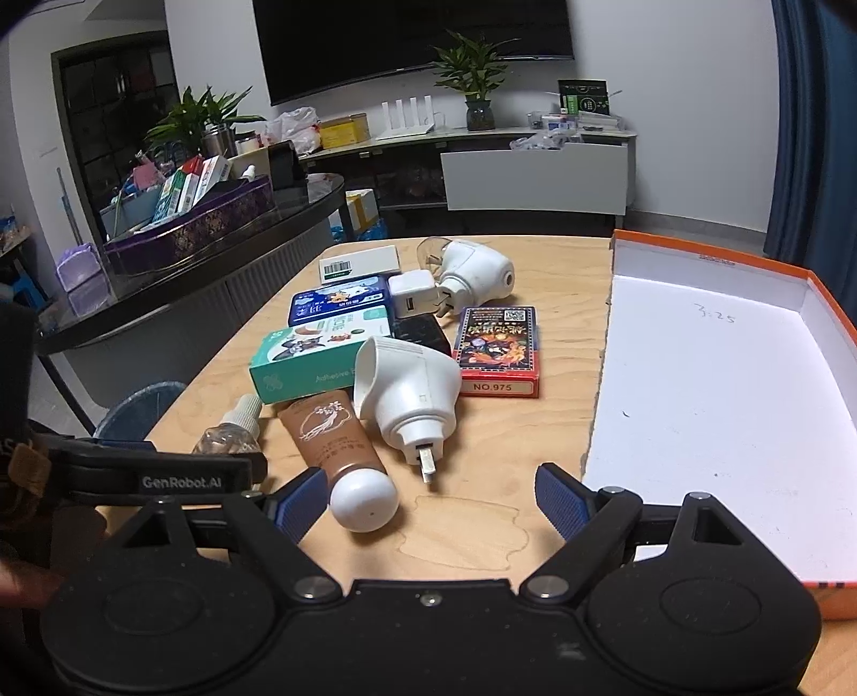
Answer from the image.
Tap the brown bottle seen at (x=322, y=424) on its side nearest the red card pack. Does it scoot left or right as the camera sees it?
[1] right [2] left
Answer:
2
If the arm was aimed at the red card pack but stopped at the brown bottle seen at (x=322, y=424), on which side of its target did it miss, right or left?
[1] left [2] right
Answer:
1
